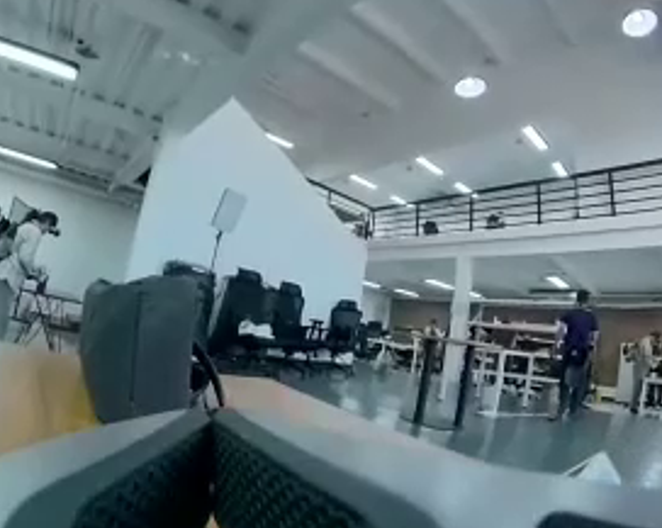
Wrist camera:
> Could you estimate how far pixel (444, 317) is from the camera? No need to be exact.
594cm
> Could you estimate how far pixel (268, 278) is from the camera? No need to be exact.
433cm
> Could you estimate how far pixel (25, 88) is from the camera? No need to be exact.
263cm
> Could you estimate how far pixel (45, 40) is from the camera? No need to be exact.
215cm
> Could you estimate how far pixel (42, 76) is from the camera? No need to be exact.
267cm
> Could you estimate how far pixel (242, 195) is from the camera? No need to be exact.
347cm
